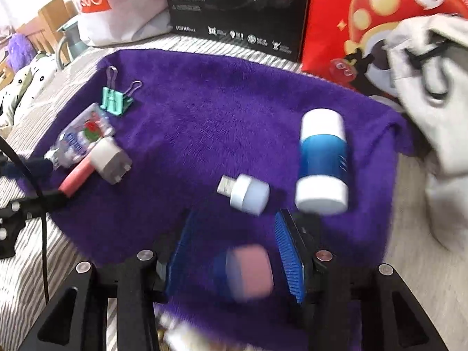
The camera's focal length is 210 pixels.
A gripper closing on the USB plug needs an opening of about 0.9in.
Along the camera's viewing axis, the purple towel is 7.9in out.
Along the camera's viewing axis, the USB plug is 5.5in out.
